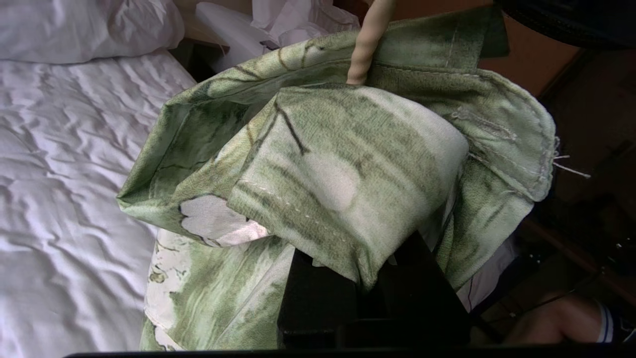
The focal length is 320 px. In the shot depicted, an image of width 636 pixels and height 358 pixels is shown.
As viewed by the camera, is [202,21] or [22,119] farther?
[202,21]

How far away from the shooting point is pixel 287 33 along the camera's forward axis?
1.630 meters

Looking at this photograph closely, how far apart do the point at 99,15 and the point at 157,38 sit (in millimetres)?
204

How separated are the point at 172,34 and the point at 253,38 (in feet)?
2.291

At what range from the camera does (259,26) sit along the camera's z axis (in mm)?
1864

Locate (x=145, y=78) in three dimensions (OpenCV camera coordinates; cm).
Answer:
(-45.0, -27.9, 83.9)

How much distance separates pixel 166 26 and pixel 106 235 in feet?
2.597

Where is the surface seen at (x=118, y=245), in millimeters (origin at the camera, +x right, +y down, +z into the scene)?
(-283, 88, 454)

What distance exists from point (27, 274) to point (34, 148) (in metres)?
0.245

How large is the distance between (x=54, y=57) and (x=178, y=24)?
1.643 feet

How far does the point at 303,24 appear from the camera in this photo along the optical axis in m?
1.710

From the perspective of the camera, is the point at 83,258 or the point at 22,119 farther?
the point at 22,119

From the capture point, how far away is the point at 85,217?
464 mm

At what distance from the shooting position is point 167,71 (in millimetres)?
923

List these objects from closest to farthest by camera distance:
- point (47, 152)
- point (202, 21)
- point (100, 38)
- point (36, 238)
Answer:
point (36, 238), point (47, 152), point (100, 38), point (202, 21)

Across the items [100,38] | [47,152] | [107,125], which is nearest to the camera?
[47,152]

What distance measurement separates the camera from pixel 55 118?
586mm

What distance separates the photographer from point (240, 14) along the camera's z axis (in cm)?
199.4

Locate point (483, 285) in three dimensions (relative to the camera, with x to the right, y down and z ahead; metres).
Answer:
(0.573, 0.348, 1.096)

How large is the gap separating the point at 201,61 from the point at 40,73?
1.179 meters

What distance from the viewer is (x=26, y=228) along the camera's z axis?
16.39 inches

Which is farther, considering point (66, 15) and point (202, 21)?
point (202, 21)

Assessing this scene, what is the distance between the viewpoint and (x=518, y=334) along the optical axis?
46.42 inches
